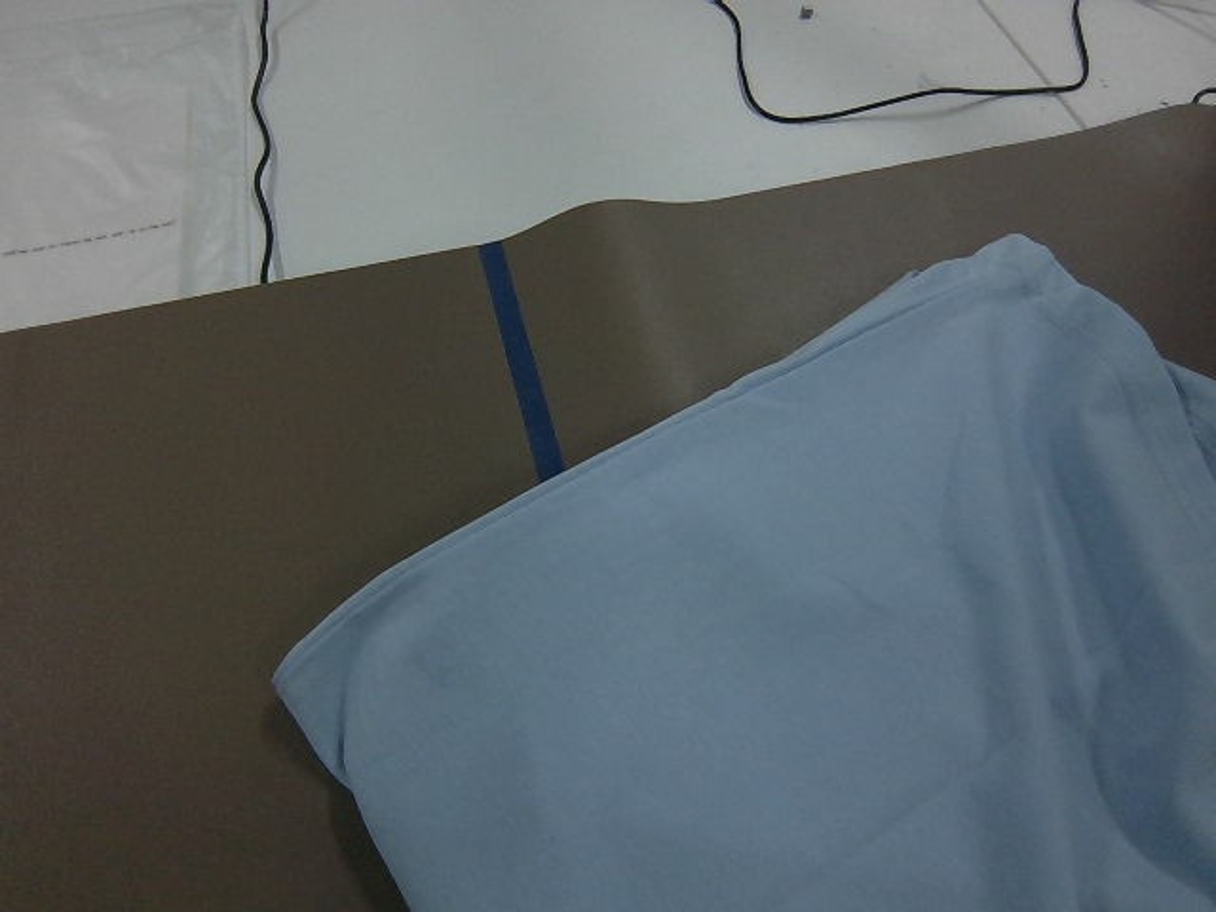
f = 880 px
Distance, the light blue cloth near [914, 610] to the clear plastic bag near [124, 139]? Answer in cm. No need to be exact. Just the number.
56
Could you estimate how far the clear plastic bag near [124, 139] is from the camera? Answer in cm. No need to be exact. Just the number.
57
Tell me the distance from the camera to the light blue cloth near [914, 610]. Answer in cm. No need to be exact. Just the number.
29
